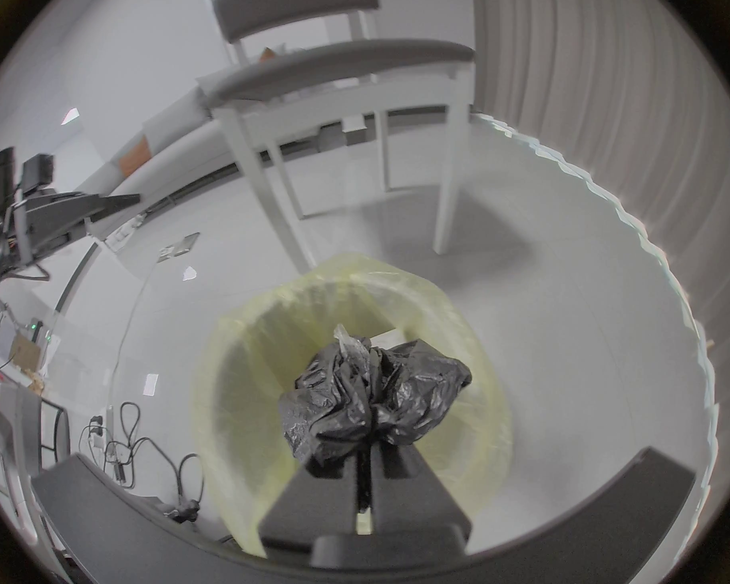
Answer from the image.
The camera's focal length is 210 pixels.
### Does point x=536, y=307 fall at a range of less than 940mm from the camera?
yep

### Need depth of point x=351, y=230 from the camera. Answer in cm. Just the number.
63

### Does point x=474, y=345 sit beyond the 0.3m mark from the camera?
nope

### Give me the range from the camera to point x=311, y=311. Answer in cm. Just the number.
21

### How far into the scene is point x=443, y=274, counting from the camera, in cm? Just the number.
48

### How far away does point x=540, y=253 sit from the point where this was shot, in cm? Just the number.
48

